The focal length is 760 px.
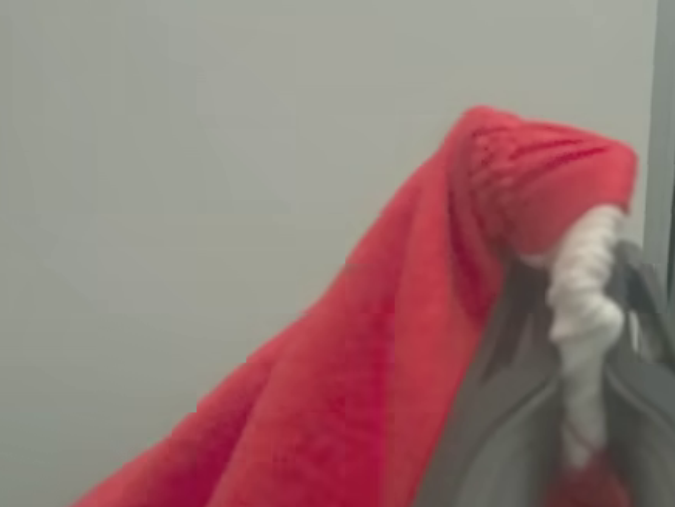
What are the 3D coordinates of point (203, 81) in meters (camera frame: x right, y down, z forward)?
(-0.096, -0.130, 0.620)

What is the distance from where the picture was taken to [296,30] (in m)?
0.610

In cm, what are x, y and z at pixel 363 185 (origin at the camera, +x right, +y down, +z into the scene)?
(2.1, -5.6, 65.0)

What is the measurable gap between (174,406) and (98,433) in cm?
6.0

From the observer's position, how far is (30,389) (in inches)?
27.42

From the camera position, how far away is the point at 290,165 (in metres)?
0.644

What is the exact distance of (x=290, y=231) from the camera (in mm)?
661

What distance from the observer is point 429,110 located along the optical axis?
2.065ft

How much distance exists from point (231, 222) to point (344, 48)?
164mm

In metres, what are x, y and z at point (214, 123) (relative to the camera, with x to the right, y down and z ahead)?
(-0.089, -0.100, 0.631)

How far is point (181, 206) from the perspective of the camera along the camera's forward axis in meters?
0.653

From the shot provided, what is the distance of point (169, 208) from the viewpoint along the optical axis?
0.652 m

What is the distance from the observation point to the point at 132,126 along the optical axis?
0.631 meters

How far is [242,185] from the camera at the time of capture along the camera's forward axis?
0.648 meters
